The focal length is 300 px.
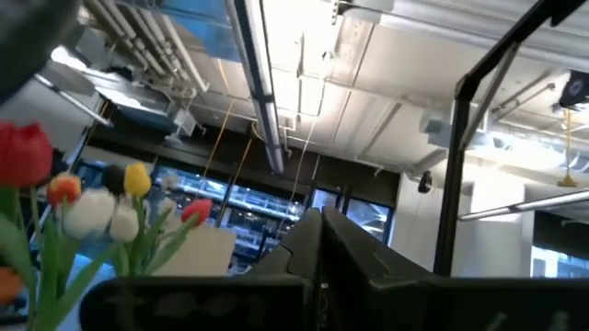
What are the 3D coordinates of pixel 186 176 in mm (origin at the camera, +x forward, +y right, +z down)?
(4720, -1745, 137)

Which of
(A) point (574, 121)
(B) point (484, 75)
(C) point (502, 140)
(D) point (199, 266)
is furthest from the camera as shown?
(C) point (502, 140)

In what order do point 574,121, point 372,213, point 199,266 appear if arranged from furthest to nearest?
1. point 372,213
2. point 574,121
3. point 199,266

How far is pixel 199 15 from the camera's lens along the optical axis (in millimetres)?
2304

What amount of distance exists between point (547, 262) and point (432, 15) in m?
4.178

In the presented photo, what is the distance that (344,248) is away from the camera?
0.242 ft

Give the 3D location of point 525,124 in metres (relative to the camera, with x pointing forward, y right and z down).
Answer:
(3.089, 2.395, -0.459)

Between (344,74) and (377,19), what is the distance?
4.868 ft

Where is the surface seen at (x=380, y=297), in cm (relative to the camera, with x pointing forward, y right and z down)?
(5.3, 1.5, 2.3)

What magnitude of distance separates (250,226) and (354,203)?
1652 millimetres

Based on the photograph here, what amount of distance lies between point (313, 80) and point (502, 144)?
213.4cm

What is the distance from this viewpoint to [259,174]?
4760 millimetres

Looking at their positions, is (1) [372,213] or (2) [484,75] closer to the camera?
(2) [484,75]

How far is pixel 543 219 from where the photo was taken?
410.9cm

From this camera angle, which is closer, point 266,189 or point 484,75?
point 484,75

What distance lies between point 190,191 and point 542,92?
4.490 meters

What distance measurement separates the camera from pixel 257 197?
4.646m

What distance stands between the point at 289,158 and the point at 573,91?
11.342ft

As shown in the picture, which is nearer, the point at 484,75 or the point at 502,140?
the point at 484,75

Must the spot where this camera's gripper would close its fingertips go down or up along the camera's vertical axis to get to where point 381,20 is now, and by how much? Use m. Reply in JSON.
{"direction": "up", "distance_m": 0.808}

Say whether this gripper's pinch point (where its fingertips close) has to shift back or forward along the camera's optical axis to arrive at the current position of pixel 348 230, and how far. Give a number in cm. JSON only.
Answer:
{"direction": "back", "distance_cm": 2.6}

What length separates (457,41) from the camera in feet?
5.513

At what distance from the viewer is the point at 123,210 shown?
389 millimetres

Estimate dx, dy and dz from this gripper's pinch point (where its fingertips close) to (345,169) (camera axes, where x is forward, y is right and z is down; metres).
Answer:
(4.730, 0.785, 0.002)

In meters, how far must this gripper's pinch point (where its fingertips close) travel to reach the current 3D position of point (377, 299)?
0.055

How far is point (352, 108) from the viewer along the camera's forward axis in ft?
11.692

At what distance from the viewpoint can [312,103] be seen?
3638 millimetres
